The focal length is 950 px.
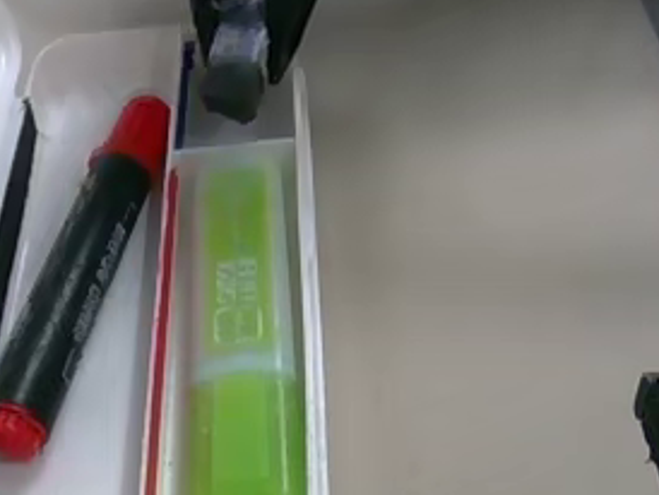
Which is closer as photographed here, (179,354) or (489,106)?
(179,354)

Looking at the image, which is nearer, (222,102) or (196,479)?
(196,479)

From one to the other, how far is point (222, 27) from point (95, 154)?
5.3 centimetres

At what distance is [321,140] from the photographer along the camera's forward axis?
0.936ft

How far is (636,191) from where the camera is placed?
262 mm

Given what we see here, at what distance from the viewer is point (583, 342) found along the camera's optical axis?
230mm

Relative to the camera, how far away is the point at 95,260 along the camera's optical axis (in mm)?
237

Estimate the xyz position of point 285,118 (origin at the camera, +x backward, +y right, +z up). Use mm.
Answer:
(-289, -14, 38)

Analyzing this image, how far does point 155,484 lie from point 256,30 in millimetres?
137

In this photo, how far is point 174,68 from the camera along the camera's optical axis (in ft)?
0.968

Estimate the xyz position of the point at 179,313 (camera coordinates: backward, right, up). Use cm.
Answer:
(-23.5, -3.8, -1.7)

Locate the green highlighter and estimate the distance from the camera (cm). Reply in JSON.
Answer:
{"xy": [234, 352], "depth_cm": 21.1}

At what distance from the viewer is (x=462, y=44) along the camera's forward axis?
1.017 feet

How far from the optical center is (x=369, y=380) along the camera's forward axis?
22.8 cm

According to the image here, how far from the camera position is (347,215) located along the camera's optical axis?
265 millimetres

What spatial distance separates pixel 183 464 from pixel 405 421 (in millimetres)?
52
